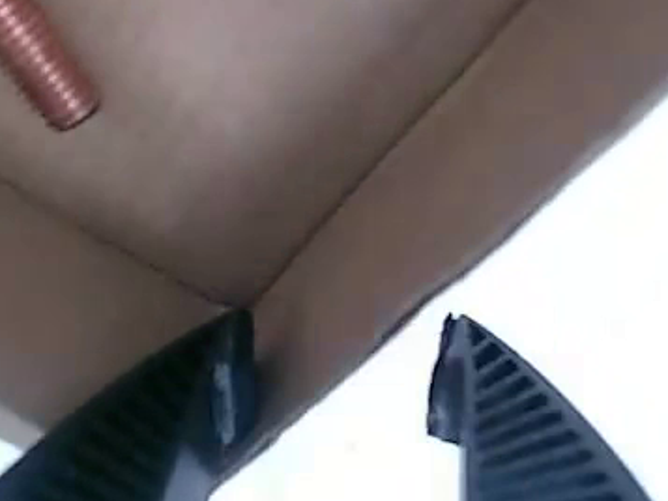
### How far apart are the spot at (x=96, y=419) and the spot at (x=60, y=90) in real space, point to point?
5.5 centimetres

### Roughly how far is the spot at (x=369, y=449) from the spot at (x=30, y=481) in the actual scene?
9.3 centimetres

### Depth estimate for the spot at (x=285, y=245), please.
15.2 centimetres

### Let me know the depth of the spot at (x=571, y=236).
14.0 centimetres

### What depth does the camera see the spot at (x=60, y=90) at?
12.9 centimetres

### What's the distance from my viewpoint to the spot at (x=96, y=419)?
10.0 centimetres

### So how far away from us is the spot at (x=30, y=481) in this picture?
9.1 centimetres

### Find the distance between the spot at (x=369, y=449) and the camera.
17.4 centimetres

